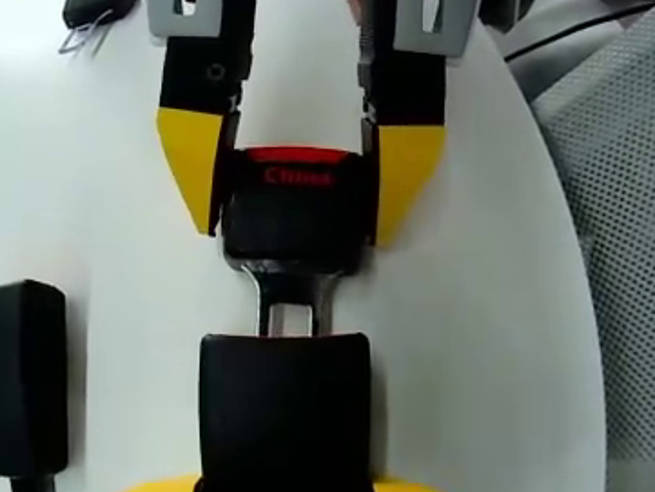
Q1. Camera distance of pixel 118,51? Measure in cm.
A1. 19.0

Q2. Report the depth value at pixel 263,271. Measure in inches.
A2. 4.9

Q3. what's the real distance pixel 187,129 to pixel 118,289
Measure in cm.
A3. 7.2

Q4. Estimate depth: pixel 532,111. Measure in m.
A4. 0.199

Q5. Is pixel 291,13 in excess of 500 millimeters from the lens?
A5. no

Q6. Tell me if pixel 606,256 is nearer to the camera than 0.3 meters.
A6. yes

